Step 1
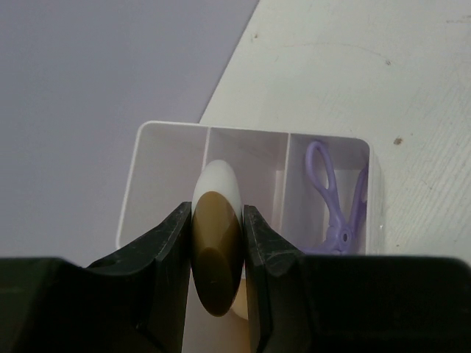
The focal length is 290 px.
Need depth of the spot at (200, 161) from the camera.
0.247 meters
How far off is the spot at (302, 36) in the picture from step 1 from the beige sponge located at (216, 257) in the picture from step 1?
0.286 meters
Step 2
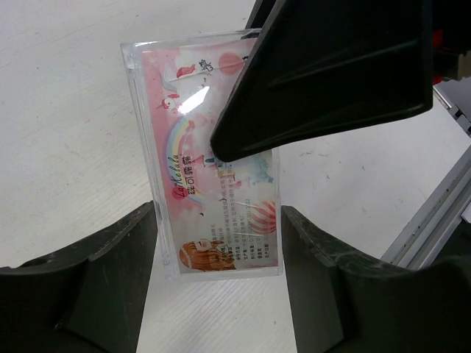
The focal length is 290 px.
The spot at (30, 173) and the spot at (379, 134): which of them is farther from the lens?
The spot at (379, 134)
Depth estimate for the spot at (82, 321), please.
0.074 meters
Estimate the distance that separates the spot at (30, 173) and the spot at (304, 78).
0.245 meters
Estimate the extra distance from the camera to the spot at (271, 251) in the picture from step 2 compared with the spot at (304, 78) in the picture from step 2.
0.040 meters
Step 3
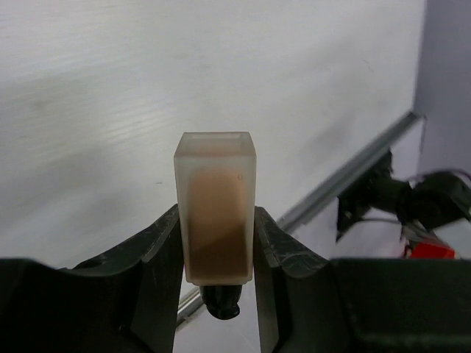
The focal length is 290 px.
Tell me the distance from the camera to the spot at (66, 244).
0.198 meters
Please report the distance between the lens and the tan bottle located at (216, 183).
0.113 meters
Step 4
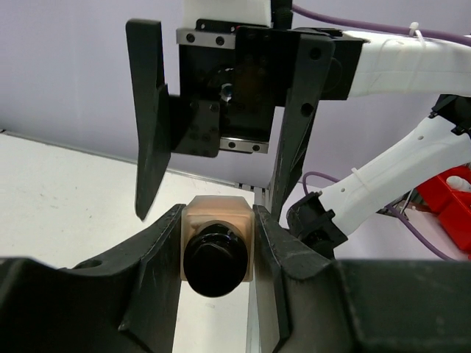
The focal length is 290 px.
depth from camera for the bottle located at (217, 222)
0.123 meters
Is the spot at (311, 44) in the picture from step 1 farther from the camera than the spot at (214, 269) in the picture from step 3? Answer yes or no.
Yes
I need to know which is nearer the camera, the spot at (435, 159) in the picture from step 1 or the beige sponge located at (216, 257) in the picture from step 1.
The beige sponge located at (216, 257) in the picture from step 1
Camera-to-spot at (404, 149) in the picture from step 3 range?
0.610 meters
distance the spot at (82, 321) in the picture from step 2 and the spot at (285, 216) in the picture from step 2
0.087 meters
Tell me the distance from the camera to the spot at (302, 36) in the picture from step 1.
0.308 meters
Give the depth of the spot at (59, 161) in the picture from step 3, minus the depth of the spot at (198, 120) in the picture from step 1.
-0.184 meters
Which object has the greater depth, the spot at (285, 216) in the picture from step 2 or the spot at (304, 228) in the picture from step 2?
The spot at (285, 216) in the picture from step 2
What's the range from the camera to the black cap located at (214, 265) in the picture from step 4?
0.111 meters
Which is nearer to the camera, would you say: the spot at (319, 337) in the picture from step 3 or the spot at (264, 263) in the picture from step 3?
The spot at (319, 337) in the picture from step 3
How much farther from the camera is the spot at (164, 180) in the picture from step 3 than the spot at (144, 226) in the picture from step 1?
0.034 meters
